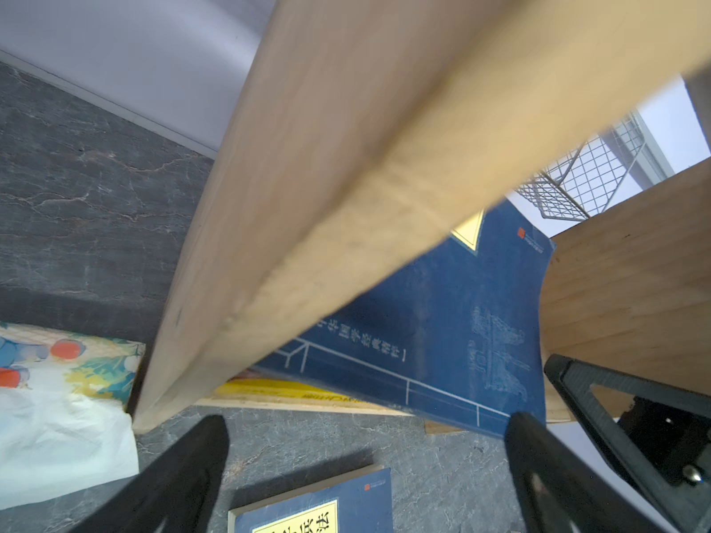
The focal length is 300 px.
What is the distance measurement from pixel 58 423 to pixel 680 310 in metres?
0.51

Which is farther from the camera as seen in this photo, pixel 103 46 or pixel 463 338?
pixel 103 46

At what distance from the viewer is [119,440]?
8.79 inches

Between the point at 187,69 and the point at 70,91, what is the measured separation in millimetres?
136

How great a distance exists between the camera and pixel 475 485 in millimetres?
487

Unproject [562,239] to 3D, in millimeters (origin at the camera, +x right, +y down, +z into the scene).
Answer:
(262, -32, 376)

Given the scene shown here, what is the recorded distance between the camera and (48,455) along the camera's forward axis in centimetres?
20.2

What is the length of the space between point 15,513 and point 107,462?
0.244 feet

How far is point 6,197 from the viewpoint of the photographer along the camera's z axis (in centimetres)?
28.8

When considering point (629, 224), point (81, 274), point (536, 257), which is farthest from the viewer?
point (629, 224)

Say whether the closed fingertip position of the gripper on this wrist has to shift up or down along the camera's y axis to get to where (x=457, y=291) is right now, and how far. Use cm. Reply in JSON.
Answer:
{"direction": "up", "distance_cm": 3.8}

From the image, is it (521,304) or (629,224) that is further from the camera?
(629,224)

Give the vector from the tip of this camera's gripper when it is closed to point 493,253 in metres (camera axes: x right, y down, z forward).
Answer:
(0.085, -0.057, 0.089)

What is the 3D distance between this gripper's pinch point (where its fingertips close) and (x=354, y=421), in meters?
0.34

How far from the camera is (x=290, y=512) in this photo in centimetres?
30.4

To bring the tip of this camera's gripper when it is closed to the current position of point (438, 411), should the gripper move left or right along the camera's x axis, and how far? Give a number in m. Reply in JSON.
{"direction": "right", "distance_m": 0.036}

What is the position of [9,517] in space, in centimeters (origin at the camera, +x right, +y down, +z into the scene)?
(-24.5, 16.6, 22.0)

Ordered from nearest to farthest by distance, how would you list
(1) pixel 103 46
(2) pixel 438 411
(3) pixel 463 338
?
(2) pixel 438 411, (3) pixel 463 338, (1) pixel 103 46

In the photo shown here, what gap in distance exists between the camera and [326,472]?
361 mm

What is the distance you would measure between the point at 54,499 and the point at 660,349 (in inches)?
20.81

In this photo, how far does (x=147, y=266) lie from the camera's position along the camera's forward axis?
334 mm

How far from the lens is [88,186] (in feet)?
1.09

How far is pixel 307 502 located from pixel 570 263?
39.1 centimetres

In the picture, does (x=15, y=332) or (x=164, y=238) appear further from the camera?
(x=164, y=238)

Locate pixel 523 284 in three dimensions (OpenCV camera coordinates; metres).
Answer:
(0.111, 0.011, 0.197)

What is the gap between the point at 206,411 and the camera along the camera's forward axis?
0.31m

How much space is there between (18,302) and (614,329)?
0.57 metres
